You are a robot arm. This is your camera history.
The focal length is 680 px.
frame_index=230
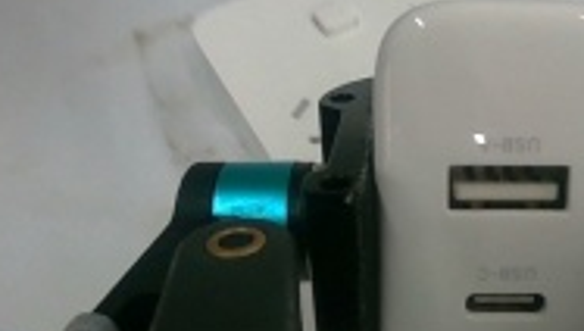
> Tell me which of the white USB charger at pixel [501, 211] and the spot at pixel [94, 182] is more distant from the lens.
spot at pixel [94, 182]
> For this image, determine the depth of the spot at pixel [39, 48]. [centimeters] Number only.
28.3
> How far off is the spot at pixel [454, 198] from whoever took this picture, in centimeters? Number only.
7.9
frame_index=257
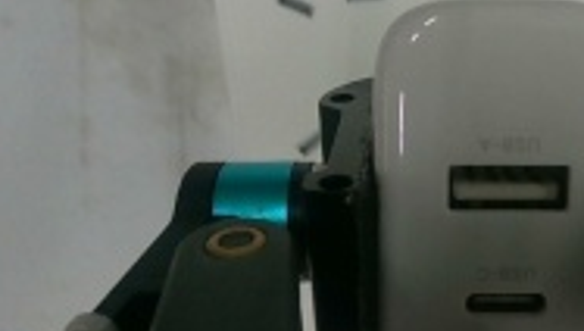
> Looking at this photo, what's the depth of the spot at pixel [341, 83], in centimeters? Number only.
14.4
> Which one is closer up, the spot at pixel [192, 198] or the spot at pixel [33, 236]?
spot at pixel [192, 198]
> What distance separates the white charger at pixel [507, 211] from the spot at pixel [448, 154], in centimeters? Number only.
1.0
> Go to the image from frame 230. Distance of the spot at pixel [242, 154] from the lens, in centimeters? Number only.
24.2
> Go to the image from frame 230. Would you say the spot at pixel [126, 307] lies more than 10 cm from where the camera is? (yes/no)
no
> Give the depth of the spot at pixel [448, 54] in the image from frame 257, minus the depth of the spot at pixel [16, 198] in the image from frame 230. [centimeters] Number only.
-17.0
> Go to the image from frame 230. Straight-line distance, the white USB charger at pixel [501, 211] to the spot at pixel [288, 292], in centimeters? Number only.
2.8
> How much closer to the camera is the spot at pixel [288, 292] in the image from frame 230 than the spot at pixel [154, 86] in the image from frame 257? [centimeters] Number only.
11.0
